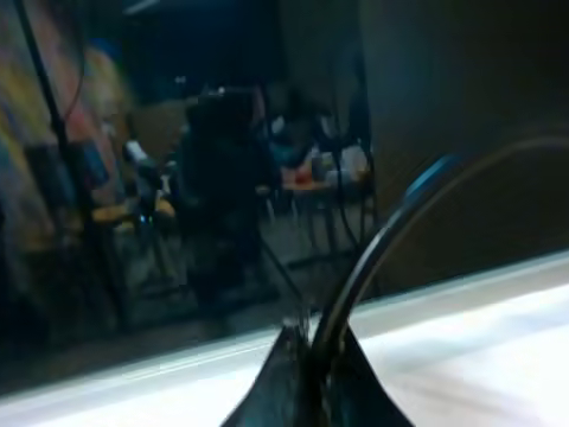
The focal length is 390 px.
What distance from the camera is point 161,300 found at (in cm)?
29.6

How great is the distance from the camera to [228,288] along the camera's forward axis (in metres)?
0.298

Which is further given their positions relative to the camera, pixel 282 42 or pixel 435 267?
pixel 435 267

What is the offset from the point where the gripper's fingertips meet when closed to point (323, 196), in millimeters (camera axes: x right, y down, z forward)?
(23, -47, 191)

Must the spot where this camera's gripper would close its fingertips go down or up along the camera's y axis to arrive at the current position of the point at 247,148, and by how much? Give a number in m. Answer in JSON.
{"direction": "up", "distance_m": 0.080}

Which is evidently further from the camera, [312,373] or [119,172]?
[119,172]

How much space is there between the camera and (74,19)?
0.243 m

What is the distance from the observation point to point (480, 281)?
12.09 inches

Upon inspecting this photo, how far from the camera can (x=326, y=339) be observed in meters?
0.078

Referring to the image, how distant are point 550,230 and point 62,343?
0.398 m

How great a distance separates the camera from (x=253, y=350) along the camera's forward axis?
0.291 m

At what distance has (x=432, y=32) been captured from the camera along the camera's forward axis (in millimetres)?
258

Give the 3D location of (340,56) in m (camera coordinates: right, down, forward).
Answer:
(0.039, -0.107, 0.259)

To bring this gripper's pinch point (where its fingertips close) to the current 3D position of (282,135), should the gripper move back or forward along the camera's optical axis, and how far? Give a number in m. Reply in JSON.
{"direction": "forward", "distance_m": 0.178}

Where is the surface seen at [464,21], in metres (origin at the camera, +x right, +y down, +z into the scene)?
(0.125, -0.133, 0.258)

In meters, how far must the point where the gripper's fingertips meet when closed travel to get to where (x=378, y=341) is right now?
0.210

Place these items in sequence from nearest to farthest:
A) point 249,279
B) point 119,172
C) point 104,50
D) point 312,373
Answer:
point 312,373, point 104,50, point 119,172, point 249,279

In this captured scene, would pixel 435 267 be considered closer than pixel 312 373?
No

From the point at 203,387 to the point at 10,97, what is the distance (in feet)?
0.746

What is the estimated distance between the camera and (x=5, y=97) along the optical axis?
0.824 feet

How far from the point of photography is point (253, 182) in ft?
0.918

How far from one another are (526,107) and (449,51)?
0.251 ft

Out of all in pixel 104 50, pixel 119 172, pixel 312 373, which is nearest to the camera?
pixel 312 373

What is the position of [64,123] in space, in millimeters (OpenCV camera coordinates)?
(-143, -59, 259)

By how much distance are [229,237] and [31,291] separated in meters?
0.145

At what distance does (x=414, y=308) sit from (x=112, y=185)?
240 mm

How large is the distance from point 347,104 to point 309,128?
3.1 centimetres
